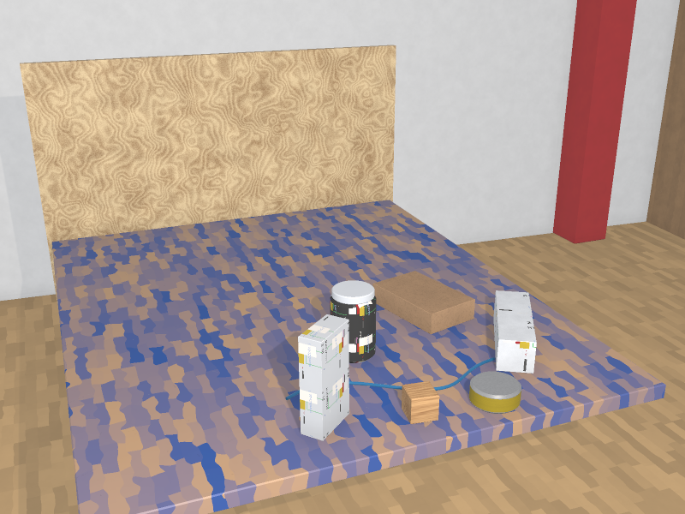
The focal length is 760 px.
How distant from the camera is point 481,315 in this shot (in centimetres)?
158.7

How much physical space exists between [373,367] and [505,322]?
261mm

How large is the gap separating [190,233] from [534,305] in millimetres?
946

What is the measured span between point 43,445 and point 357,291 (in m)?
1.534

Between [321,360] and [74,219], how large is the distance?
1.140m

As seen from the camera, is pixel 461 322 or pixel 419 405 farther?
pixel 461 322

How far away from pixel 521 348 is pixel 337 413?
1.204 ft

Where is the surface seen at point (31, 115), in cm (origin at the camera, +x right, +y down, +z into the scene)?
(-77.1, -35.1, 188.2)

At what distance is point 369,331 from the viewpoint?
138.7cm

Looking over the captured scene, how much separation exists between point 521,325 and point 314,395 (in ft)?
1.503

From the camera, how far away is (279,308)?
63.82 inches

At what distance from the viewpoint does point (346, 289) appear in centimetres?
138.3

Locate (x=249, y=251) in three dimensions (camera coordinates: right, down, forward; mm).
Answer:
(-237, -14, 1935)

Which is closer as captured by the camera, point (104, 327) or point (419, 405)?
point (419, 405)

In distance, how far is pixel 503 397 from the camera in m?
1.234

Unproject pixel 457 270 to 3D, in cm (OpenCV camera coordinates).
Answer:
(27.5, 3.2, 181.5)

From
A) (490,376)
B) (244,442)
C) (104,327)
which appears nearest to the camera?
(244,442)

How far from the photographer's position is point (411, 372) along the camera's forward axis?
4.506 ft

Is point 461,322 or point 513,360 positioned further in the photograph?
point 461,322

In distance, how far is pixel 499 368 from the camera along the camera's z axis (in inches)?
54.09

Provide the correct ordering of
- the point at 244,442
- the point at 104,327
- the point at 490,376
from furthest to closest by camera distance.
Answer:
the point at 104,327 → the point at 490,376 → the point at 244,442

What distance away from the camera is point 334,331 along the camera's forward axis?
3.763 ft

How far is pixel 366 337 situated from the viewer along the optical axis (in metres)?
1.387
